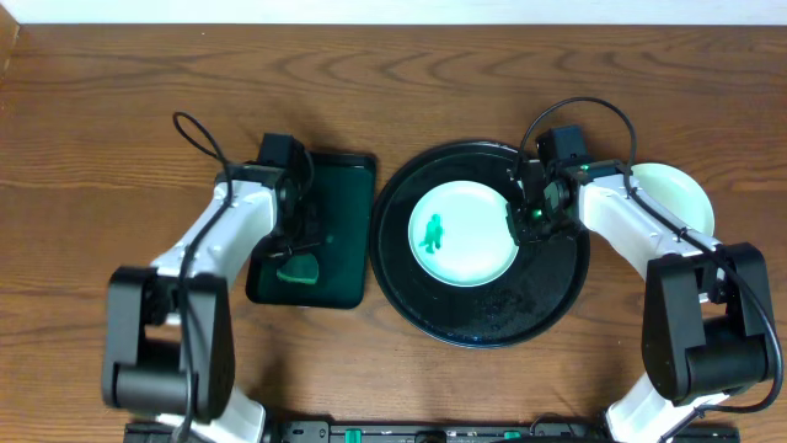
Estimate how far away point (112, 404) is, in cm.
46.0
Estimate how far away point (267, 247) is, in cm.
80.7
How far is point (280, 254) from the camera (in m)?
0.810
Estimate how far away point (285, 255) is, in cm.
81.7
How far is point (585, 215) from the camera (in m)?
0.646
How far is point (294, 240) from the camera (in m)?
0.788
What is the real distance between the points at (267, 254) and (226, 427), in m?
0.279
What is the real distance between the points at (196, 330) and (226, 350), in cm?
4.9
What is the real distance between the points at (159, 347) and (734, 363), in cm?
48.6
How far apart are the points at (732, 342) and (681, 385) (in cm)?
5.7
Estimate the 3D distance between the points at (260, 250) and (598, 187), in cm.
46.4
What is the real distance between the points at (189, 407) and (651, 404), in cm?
44.6
